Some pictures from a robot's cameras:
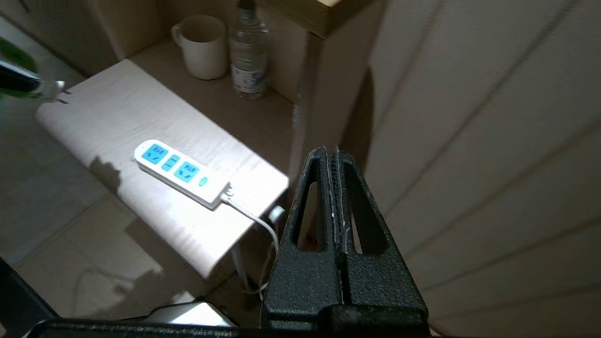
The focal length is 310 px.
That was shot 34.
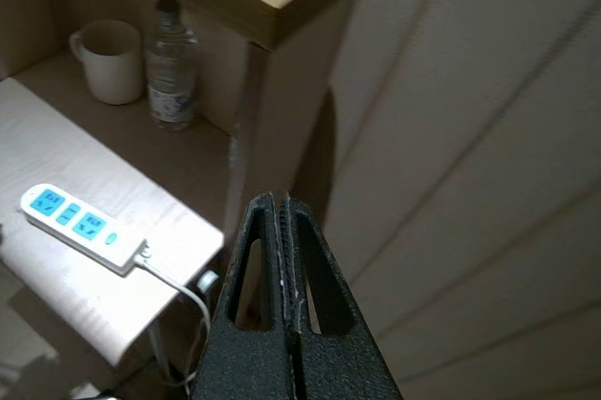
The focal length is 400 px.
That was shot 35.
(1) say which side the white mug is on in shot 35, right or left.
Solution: Left.
